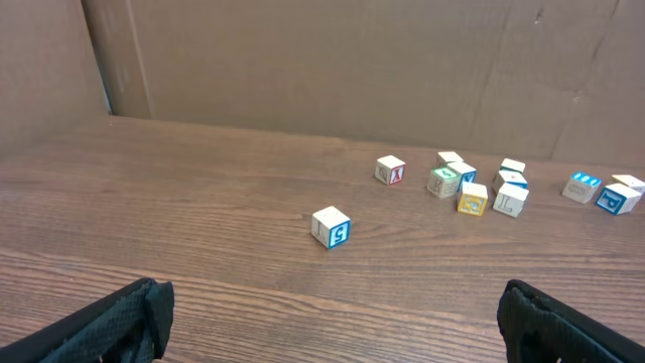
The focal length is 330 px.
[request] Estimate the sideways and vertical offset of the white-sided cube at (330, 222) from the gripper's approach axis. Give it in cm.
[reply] Right: 0.7cm / down: 11.9cm
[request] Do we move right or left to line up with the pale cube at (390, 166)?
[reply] Right
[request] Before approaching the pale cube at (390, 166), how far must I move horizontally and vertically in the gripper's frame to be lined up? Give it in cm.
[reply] Right: 9.5cm / down: 11.4cm
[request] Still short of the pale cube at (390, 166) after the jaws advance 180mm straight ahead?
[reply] Yes
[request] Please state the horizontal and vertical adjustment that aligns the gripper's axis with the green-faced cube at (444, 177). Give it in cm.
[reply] Right: 16.4cm / down: 11.8cm
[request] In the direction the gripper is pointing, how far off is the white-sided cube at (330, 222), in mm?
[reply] 223mm
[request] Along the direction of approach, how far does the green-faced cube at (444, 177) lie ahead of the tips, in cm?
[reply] 33.0cm
